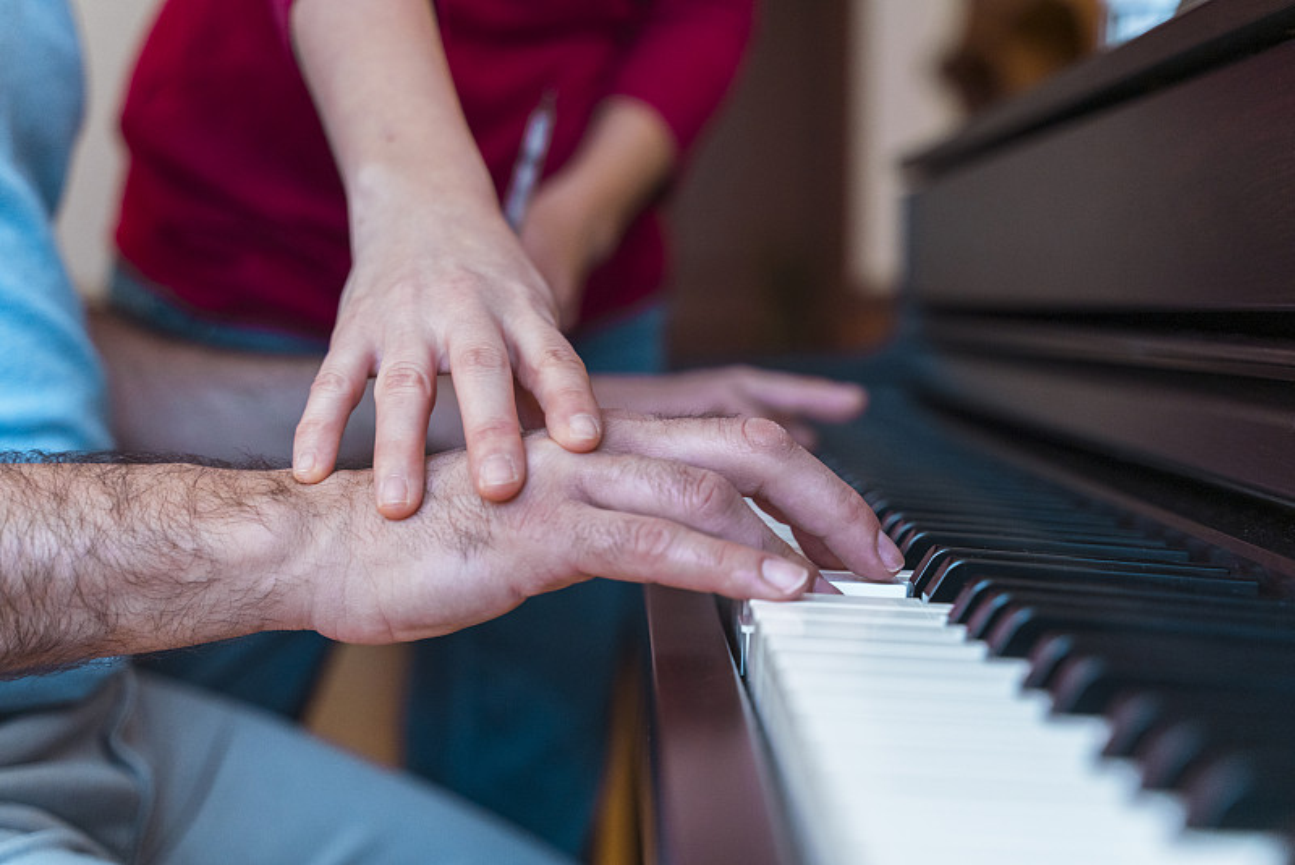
farther from lens, the point at [486, 490] or the point at [411, 17] = The point at [411, 17]
distance the black piano key at pixel [1065, 567] to the point at [486, 490] = 15.3 cm
measured depth of the black piano key at pixel [1065, 567] = 37.8 cm
farther from lens, the point at [47, 88] or the point at [525, 567] = The point at [47, 88]
